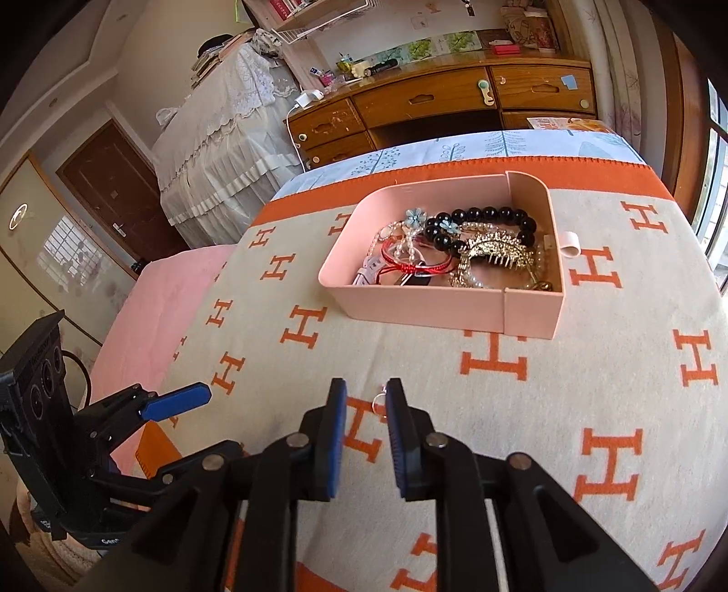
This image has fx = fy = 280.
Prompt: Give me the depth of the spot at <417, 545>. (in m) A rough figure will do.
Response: 0.12 m

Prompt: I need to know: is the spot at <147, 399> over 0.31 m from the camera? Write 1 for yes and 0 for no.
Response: 0

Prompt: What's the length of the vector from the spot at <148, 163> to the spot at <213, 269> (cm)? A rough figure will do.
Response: 293 cm

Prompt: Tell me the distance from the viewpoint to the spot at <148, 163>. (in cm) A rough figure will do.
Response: 213 cm

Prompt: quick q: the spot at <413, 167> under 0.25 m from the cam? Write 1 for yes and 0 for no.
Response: 0

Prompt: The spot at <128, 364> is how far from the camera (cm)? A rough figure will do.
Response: 79 cm

